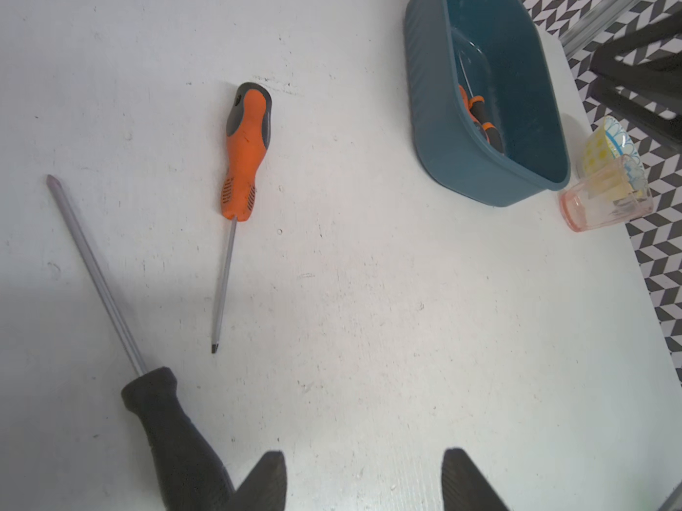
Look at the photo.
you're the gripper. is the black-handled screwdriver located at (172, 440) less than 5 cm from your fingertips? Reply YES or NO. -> NO
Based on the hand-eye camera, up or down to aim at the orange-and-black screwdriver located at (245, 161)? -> up
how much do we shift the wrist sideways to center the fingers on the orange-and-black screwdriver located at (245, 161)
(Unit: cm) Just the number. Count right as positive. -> -5.6
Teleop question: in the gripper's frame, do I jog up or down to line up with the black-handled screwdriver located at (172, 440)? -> down
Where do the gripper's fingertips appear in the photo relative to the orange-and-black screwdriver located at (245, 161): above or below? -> below
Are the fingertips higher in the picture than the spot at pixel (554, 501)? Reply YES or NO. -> YES
